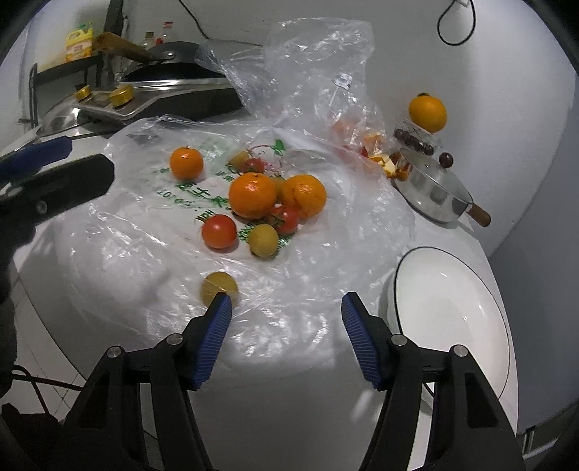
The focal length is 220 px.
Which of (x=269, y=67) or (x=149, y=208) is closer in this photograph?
(x=149, y=208)

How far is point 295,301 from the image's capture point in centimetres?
15.4

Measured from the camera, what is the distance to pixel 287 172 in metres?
0.249

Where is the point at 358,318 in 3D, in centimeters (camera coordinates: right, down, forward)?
(3.2, 3.6, 9.0)

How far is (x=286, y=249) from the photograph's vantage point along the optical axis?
0.189 meters

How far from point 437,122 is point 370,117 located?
16.4 centimetres

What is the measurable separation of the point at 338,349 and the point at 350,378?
23mm

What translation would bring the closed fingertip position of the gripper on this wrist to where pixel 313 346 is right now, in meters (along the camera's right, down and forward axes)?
(0.017, 0.035, 0.004)

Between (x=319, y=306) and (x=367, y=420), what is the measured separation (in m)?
0.092

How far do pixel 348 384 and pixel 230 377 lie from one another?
75 mm

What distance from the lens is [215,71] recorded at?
0.351 metres

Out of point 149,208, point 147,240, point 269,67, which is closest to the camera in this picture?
point 147,240

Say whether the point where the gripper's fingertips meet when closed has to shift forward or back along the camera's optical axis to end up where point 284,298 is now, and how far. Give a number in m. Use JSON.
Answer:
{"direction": "forward", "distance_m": 0.025}

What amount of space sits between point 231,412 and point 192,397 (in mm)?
23

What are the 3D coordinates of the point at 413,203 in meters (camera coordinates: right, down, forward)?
(0.211, -0.055, 0.323)

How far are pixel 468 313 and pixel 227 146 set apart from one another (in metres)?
0.353

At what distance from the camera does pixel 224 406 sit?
94mm

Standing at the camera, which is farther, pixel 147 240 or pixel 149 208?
pixel 149 208

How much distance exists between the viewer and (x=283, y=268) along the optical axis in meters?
0.174

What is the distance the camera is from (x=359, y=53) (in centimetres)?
26.4

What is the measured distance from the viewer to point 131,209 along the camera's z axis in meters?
0.178

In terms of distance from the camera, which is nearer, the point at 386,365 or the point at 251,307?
the point at 386,365

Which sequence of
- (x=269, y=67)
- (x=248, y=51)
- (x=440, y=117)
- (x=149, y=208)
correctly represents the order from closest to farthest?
1. (x=149, y=208)
2. (x=269, y=67)
3. (x=440, y=117)
4. (x=248, y=51)

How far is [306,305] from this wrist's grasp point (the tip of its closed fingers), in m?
0.030

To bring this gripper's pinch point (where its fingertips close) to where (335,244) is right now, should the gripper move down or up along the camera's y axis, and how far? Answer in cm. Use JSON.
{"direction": "up", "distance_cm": 3.0}

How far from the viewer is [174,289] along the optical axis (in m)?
0.139

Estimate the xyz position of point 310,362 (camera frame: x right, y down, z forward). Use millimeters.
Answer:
(16, 80, 126)
